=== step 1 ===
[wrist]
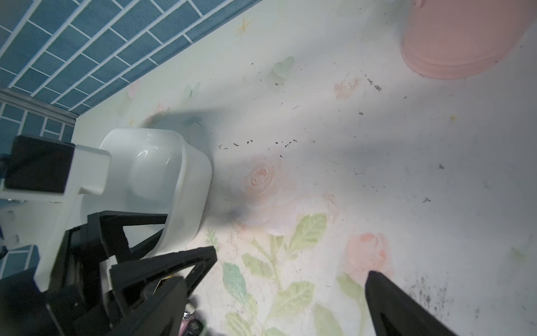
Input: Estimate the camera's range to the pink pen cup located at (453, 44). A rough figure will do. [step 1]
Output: 169 mm or so.
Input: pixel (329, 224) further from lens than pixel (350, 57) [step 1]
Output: no
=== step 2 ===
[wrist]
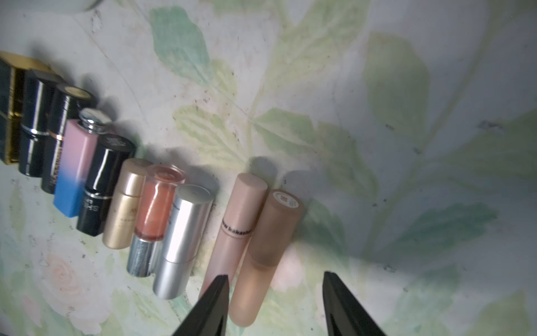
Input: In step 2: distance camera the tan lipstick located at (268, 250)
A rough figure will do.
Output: Roughly 98 mm from the viewpoint.
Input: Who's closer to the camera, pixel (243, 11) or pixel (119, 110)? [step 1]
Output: Closer: pixel (243, 11)
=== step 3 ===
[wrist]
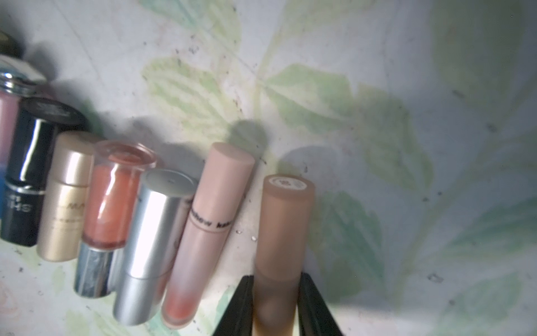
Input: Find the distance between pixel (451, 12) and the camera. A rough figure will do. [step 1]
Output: Roughly 153 mm.
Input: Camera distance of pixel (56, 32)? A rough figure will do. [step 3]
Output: I'd estimate 87 mm.
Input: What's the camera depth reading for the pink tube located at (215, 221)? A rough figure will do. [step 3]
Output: Estimated at 80 mm.
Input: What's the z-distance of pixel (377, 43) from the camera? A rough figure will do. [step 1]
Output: 233 mm.
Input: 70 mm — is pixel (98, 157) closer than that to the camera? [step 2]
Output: no
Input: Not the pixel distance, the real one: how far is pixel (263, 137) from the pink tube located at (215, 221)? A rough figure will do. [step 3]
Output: Roughly 39 mm.
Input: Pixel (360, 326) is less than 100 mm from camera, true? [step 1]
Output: no
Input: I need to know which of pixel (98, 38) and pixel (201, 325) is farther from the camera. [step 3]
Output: Pixel (201, 325) is the farther one.
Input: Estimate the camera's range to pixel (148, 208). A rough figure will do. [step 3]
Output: About 79 mm from the camera.
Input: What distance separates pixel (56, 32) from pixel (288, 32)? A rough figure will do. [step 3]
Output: Just about 108 mm.
